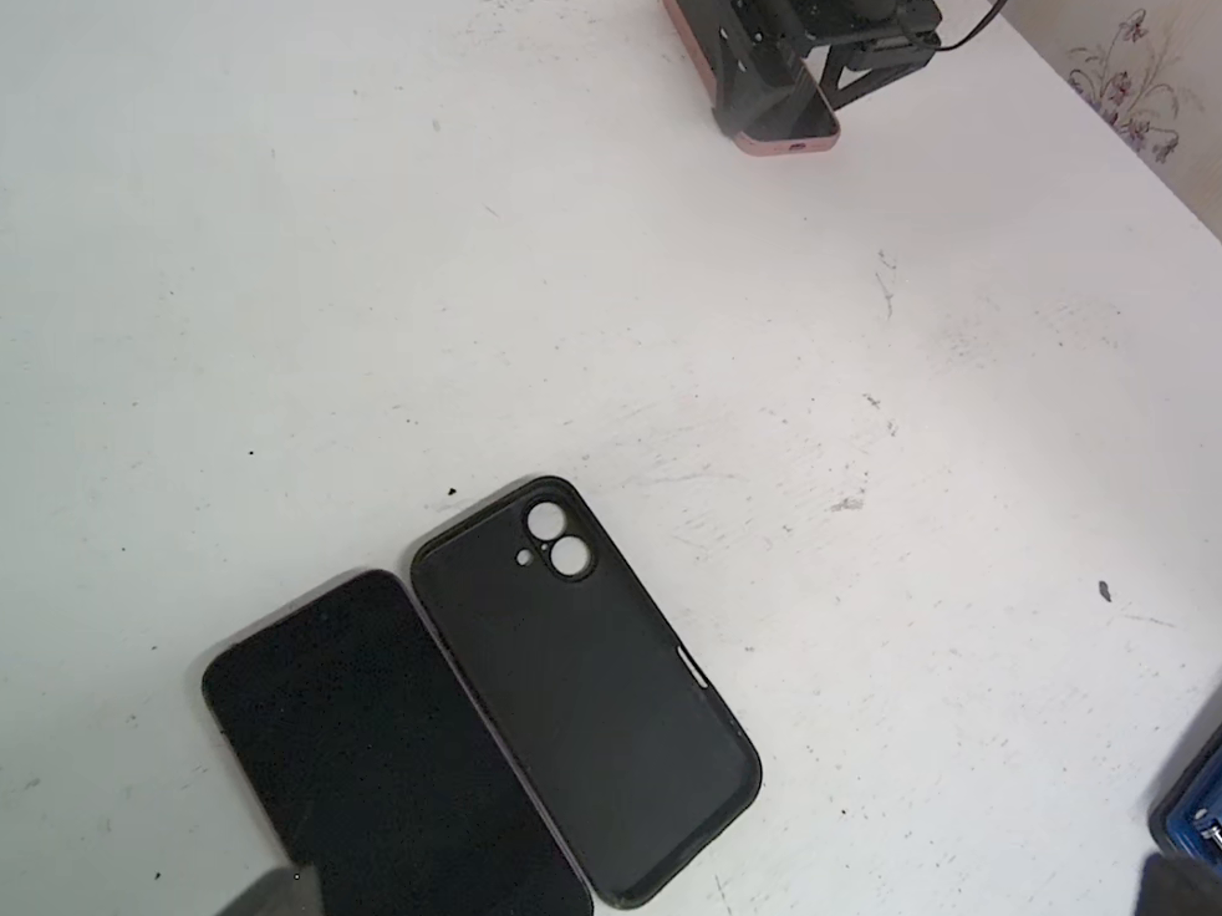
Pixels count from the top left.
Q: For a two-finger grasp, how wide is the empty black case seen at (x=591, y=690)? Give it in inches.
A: 3.0 inches.
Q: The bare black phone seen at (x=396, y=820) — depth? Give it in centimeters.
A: 28.6 centimeters.
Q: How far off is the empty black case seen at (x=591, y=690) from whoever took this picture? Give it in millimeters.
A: 327 millimeters.
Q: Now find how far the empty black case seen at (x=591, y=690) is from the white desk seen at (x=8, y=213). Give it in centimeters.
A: 31.7 centimeters.
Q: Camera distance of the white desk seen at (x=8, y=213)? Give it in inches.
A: 14.2 inches.
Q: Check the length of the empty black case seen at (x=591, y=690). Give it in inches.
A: 6.0 inches.
